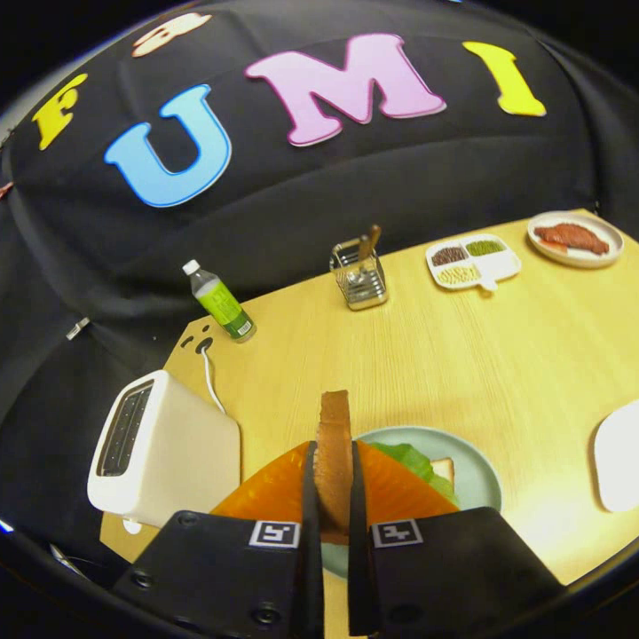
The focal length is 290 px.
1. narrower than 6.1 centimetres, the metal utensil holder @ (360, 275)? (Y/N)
N.
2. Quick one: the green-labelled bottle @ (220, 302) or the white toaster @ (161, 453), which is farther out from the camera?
green-labelled bottle
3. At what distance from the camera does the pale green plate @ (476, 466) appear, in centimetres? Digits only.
22.6
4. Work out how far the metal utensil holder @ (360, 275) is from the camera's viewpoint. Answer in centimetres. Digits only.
46.4
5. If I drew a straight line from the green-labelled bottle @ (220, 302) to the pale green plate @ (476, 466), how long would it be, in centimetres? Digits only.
52.5
